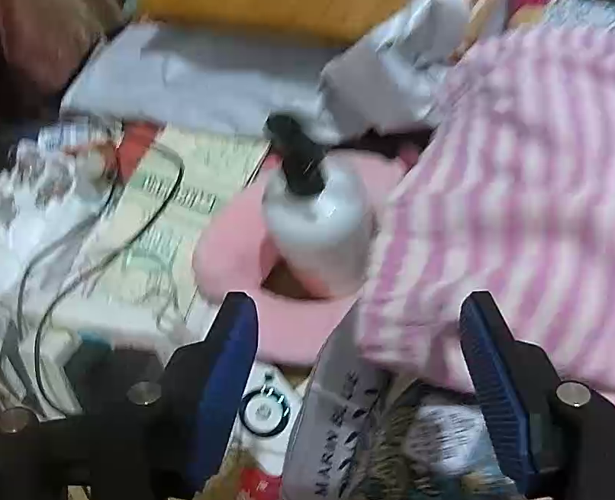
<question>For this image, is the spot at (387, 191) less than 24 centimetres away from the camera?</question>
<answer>no</answer>
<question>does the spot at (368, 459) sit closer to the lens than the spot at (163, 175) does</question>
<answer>yes</answer>
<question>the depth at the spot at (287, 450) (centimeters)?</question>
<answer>31.0</answer>
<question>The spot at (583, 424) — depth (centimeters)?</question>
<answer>6.4</answer>
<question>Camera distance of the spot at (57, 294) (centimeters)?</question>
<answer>39.2</answer>
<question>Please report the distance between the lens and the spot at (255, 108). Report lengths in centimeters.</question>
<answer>45.9</answer>
